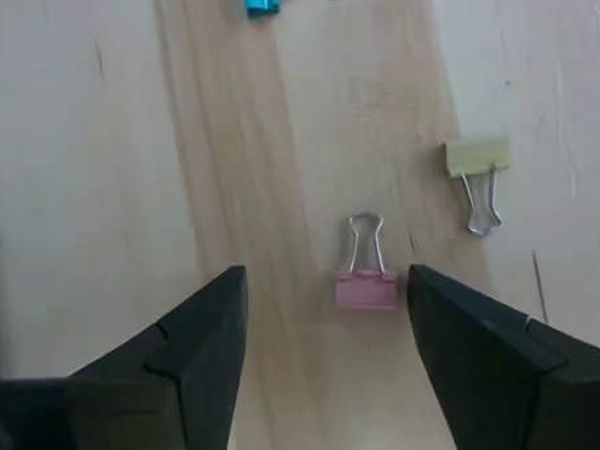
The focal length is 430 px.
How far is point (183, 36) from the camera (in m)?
0.12
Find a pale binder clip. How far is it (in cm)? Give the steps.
Location: (476, 159)
Edges: (477, 142), (483, 236)
Span in pixels = √((483 − 477)² + (236 − 142)²) = 94 px
Real span ≈ 2.4 cm
Distance from the camera = focal length × real span ÷ span in pixels = 430 × 2.4 ÷ 94 = 11.0 cm
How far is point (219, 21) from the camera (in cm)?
12.1
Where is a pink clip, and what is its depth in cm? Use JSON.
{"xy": [365, 287], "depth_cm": 10.9}
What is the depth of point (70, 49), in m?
0.13
